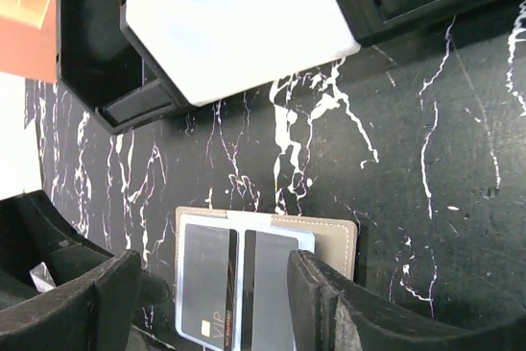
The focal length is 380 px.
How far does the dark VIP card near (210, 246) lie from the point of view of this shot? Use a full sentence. The depth at the dark VIP card near (210, 246) is 270 millimeters.
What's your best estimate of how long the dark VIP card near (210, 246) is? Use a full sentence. Measured end to end, the dark VIP card near (210, 246) is approximately 84 millimeters.
